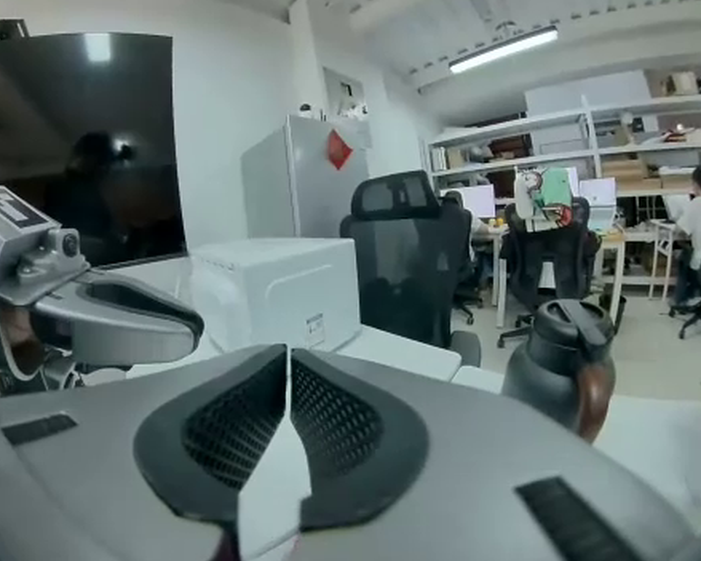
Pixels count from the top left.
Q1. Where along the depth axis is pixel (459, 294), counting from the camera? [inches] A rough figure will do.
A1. 95 in

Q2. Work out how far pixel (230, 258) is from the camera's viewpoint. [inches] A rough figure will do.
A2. 17 in

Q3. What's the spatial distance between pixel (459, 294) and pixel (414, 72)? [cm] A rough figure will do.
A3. 284 cm

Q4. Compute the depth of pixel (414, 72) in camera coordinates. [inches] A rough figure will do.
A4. 100 in

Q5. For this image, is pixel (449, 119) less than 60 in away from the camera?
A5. no

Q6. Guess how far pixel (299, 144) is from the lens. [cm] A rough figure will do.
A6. 88 cm

